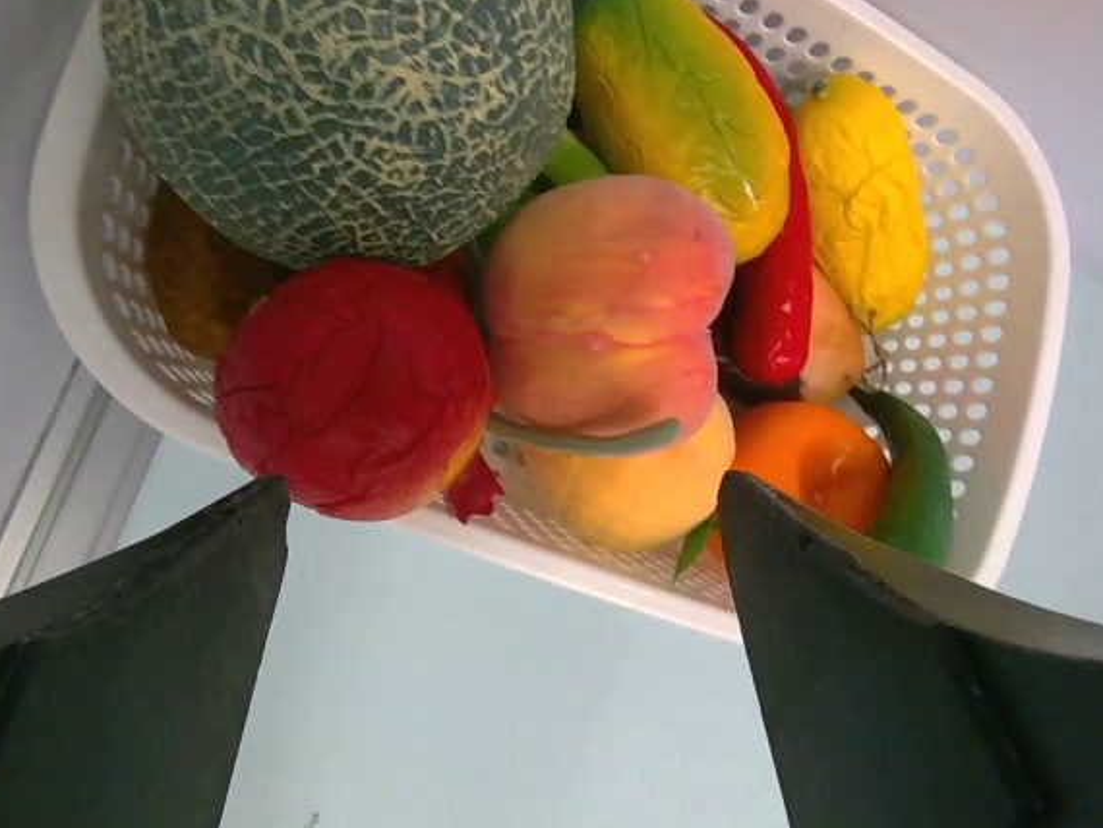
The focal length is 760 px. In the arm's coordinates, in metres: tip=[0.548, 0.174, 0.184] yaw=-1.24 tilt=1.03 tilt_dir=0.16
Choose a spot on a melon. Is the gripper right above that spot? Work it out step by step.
Melon: at (339, 95)
Going straight down, the gripper lands at: (451, 494)
Gap right in the picture ≈ -0.033 m
Gap up in the picture ≈ 0.081 m
Picture right, in the arm's axes = (cos(yaw), sin(yaw)) = (cos(-1.24), sin(-1.24)) = (0.325, -0.946)
Picture up, in the arm's axes = (-sin(yaw), cos(yaw)) = (0.946, 0.325)
Move = gap right × picture right + gap up × picture up = -0.033 × (0.325, -0.946) + 0.081 × (0.946, 0.325) = (0.066, 0.058) m
Goal = tip + move = (0.548, 0.174) + (0.066, 0.058) = (0.614, 0.232) m
Distance to move = √(0.066² + 0.058²) = 0.088 m
Lined up (within 0.02 m)? 0.088 ≥ 0.02, so no
